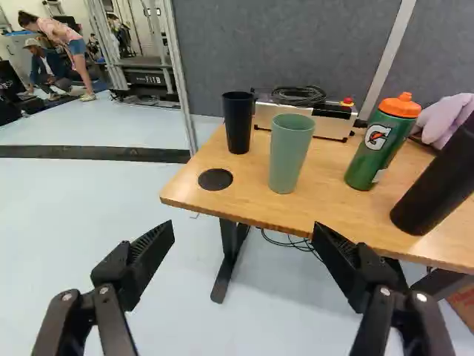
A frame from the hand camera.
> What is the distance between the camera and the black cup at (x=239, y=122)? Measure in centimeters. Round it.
Roughly 49 centimeters.
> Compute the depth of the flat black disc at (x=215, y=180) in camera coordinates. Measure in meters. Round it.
Roughly 0.47 meters.
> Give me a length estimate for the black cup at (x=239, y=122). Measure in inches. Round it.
Roughly 7 inches.
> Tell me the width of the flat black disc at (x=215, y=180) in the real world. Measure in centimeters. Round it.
Roughly 9 centimeters.
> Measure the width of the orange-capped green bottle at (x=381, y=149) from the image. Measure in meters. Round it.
Roughly 0.08 meters.
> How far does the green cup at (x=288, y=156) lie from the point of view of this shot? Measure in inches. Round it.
Roughly 14 inches.
